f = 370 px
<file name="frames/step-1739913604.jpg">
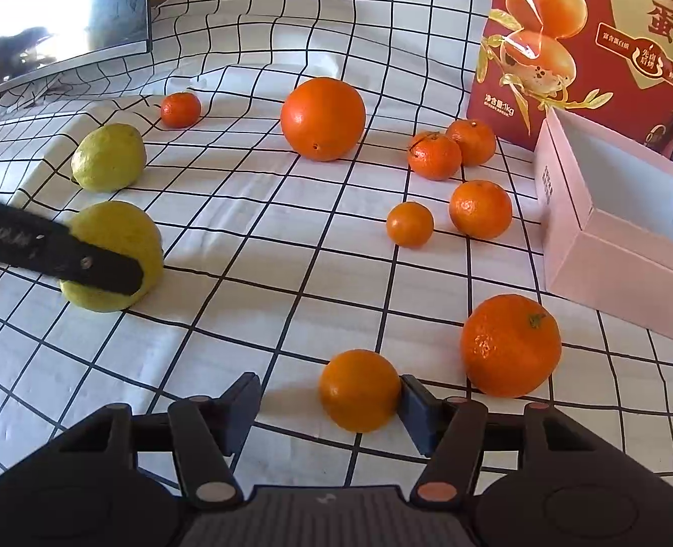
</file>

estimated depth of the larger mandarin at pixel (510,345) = 15 cm
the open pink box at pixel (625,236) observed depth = 17 cm
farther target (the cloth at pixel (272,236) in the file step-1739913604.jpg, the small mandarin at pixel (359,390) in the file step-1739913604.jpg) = the cloth
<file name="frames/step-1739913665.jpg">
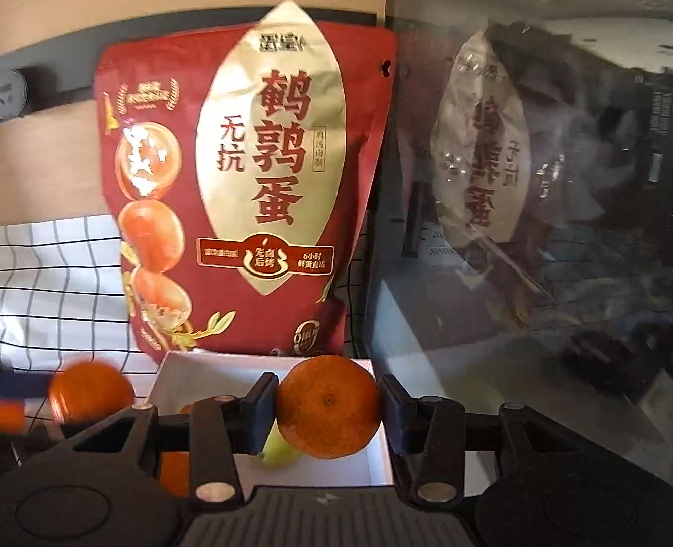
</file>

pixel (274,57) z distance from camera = 26 cm
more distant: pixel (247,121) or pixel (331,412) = pixel (247,121)
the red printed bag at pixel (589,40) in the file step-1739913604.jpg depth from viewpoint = 25 cm
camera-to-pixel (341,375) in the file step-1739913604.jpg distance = 13 cm
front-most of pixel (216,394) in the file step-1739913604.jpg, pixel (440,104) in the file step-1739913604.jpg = pixel (216,394) in the file step-1739913604.jpg
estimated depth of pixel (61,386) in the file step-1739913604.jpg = 15 cm
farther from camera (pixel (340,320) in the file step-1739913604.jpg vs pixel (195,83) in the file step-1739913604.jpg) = pixel (195,83) in the file step-1739913604.jpg
